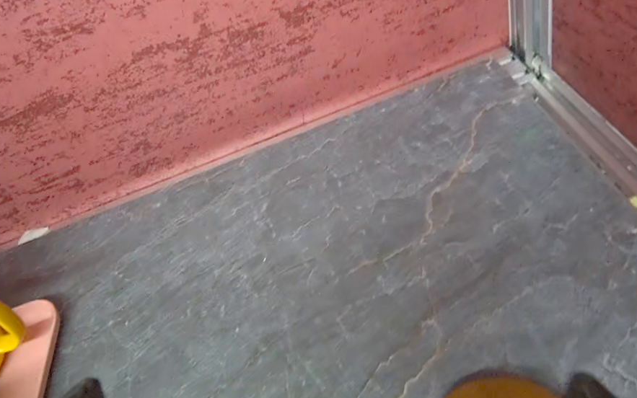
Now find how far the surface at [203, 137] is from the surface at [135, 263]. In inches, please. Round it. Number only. 6
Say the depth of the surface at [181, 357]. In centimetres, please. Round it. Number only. 41
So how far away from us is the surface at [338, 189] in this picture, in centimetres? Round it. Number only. 48
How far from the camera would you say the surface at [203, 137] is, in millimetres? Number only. 561
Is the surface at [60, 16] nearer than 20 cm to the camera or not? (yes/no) no
